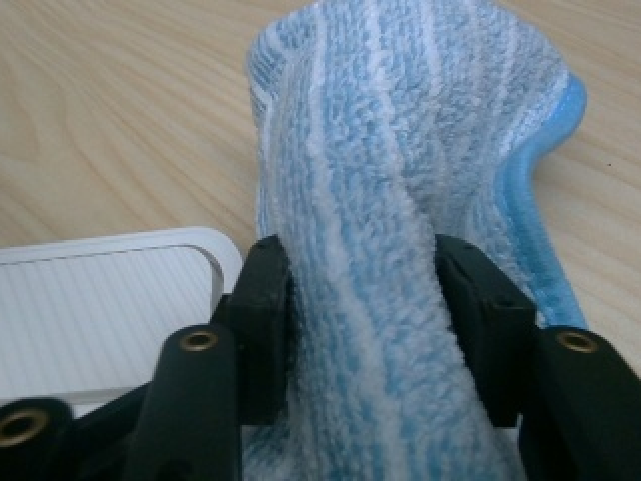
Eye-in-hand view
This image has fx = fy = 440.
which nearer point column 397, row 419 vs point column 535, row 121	point column 397, row 419
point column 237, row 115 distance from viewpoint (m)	0.171
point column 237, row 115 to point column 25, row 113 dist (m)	0.091
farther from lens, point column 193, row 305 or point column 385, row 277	point column 193, row 305
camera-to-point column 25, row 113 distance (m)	0.181
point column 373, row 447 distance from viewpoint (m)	0.064
